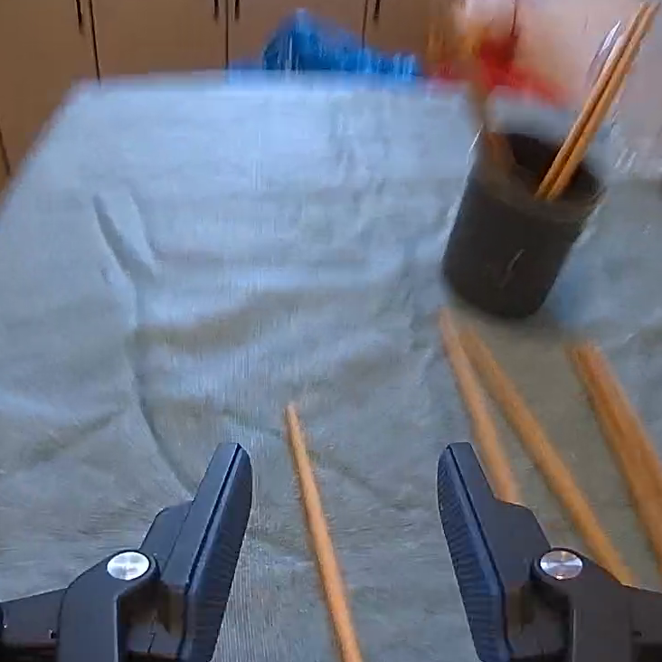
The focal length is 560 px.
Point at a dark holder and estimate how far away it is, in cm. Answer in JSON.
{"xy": [509, 245], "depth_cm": 30.9}
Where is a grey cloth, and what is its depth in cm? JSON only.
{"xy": [197, 257], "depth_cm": 36.5}
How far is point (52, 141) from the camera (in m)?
0.46
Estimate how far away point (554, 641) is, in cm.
6.6
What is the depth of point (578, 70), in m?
0.97
